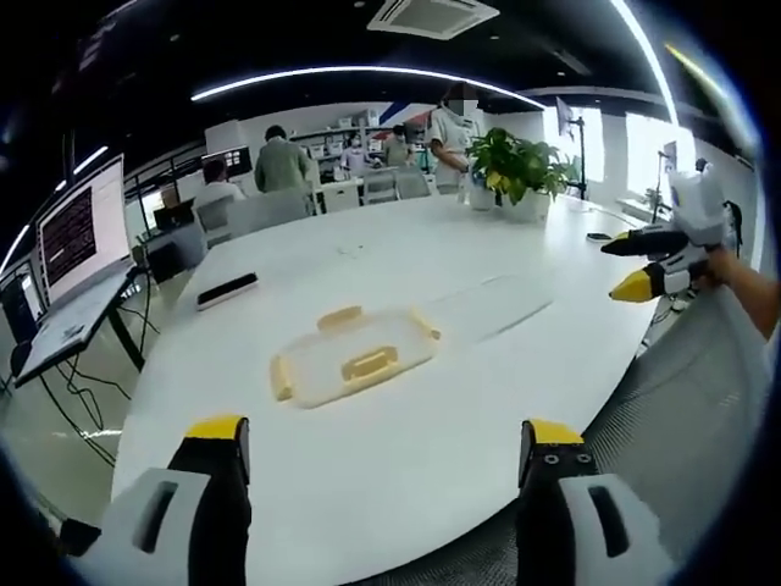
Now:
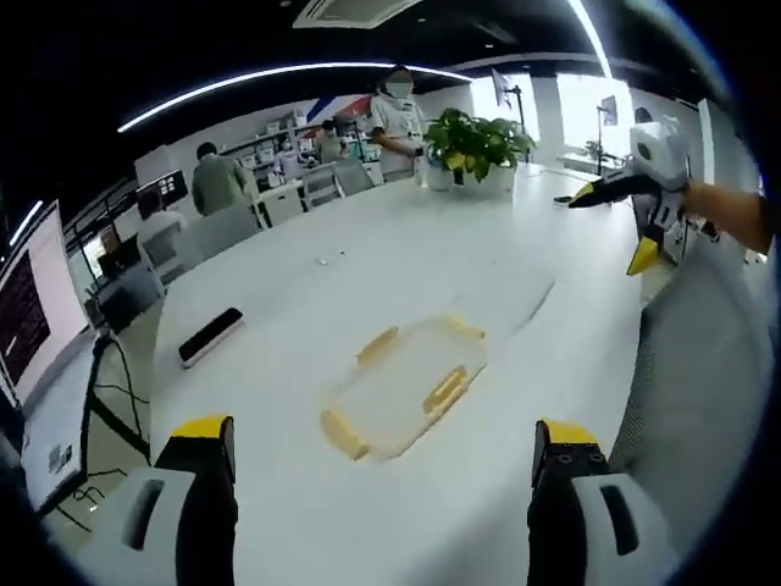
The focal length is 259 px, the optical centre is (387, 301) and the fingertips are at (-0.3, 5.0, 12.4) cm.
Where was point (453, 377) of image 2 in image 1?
[379, 355]
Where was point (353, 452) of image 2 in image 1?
[277, 392]
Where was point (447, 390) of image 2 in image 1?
[370, 364]
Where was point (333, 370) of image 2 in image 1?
[302, 331]
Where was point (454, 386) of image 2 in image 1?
[380, 365]
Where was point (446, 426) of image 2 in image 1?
[361, 397]
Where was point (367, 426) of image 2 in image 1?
[300, 378]
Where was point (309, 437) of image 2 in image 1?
[257, 375]
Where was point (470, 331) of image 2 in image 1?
[424, 326]
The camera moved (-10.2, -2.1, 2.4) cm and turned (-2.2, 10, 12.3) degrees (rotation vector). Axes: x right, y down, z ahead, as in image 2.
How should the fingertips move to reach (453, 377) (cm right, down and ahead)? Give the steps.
In image 1: (379, 355)
Lens distortion: small
With the camera's turn undone = (379, 355) rotated by (2.2, -10, -12.3) degrees = (344, 351)
Disparity in x = 344 - 453 = -109 px
Pixels from centre = 344 - 387 = -43 px
Depth = (focal length * move right - pixels from centre * move ahead) / disparity = (259 * (-10.2) - (-43) * 2.4) / (-109) = (-2641.8 - (-103.2)) / (-109) = -2538.6 / (-109) = 23.3 cm
Right of the camera ~ 6.2 cm
Down from the camera ~ 7.2 cm
Offset = (right, down, depth) - fingertips = (6.2, 7.2, 23.3) - (-0.3, 5.0, 12.4) = (6.5, 2.2, 10.9) cm
If I closed now, would that point be between the fingertips? no
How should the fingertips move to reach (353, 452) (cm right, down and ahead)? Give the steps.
In image 1: (277, 392)
Lens distortion: too large to triangulate
Estimated depth ~ 20.7 cm
Right of the camera ~ -3.2 cm
Down from the camera ~ 13.8 cm
Offset = (right, down, depth) - fingertips = (-3.2, 13.8, 20.7) - (-0.3, 5.0, 12.4) = (-2.9, 8.8, 8.3) cm
If I closed now, would that point be between the fingertips? no
